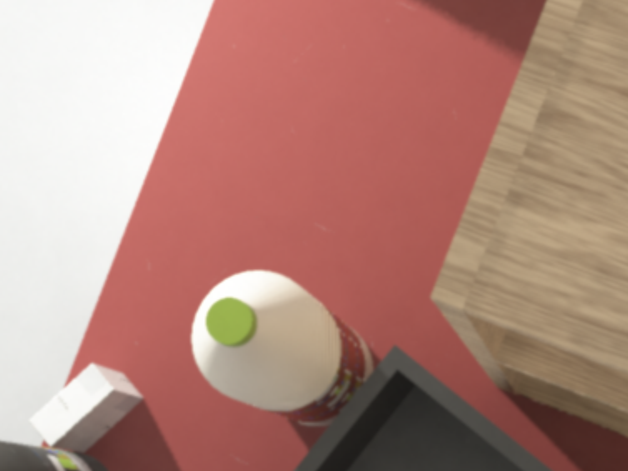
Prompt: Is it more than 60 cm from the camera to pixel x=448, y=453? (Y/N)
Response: Y

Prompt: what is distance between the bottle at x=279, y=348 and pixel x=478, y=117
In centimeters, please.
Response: Best guess: 36.4 cm.

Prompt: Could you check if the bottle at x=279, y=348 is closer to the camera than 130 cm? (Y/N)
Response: Y

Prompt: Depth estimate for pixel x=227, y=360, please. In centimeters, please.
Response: Roughly 98.3 cm from the viewpoint.

